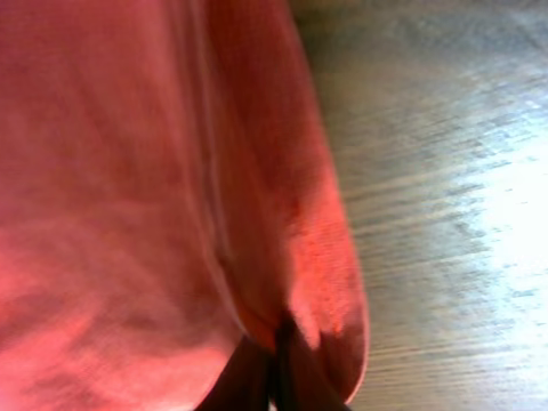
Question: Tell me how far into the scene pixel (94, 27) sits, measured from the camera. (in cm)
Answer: 6.4

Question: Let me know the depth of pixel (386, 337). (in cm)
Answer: 9.8

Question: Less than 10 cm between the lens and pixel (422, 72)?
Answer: yes

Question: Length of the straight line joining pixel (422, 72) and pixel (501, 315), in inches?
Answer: 2.5

